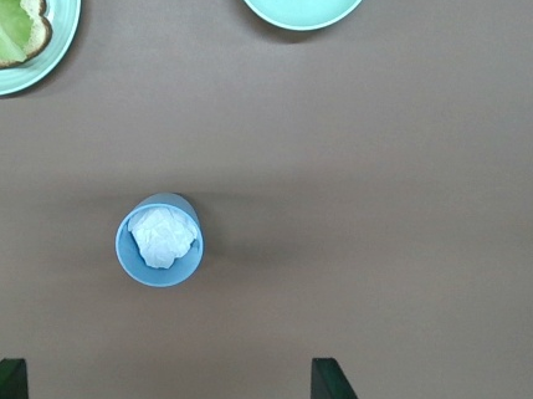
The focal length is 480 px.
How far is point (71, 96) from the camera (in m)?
0.510
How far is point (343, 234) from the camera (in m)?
0.539
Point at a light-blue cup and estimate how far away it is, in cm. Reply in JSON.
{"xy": [157, 277], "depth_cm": 45.6}
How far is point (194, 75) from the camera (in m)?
0.505
